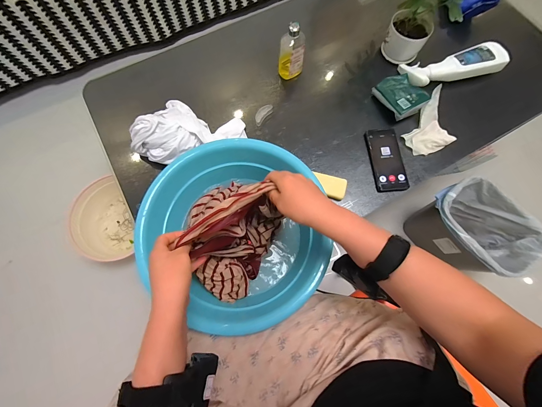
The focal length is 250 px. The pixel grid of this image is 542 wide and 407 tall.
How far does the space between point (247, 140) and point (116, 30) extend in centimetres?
110.5

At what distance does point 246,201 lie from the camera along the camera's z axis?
0.386 meters

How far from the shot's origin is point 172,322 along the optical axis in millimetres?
284

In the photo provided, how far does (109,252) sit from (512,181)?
2086mm

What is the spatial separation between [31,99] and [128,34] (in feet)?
1.937

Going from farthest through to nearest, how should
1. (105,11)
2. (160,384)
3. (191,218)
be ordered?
1. (105,11)
2. (191,218)
3. (160,384)

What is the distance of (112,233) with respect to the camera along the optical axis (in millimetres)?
1017

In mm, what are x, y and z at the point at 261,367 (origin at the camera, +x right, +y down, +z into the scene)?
(-14, 257, 390)

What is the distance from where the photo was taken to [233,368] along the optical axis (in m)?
0.394

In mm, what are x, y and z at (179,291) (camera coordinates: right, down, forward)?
(-112, 109, 306)

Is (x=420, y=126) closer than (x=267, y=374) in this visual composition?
No

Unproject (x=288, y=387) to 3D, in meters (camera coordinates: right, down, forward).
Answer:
(0.027, 0.280, 0.379)

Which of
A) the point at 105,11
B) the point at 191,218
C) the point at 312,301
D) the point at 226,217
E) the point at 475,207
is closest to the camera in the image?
the point at 226,217

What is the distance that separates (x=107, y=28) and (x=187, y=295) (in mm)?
1353

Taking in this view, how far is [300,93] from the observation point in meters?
0.728

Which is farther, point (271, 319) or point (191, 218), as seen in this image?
point (191, 218)

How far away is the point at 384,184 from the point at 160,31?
1.262 m

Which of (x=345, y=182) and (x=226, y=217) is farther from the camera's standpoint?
(x=345, y=182)

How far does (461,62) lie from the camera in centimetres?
65.3

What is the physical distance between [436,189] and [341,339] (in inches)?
38.02

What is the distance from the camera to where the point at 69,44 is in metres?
1.091

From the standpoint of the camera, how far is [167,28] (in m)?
1.193

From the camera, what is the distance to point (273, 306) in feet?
1.427
